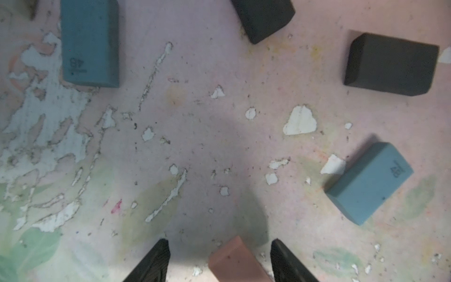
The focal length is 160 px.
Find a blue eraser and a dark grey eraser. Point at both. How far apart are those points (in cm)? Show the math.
Blue eraser: pixel (371, 180), depth ≈ 9.3 cm
Dark grey eraser: pixel (390, 64), depth ≈ 8.7 cm
Difference in the image plane ≈ 6.2 cm
Depth difference = 9.3 - 8.7 = 0.6 cm
Straight-line distance = √(difference in the image plane² + depth difference²) = √(6.2² + 0.6²) = 6.2 cm
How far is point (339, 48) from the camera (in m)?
0.093
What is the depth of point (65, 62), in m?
0.081
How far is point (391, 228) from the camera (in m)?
0.105
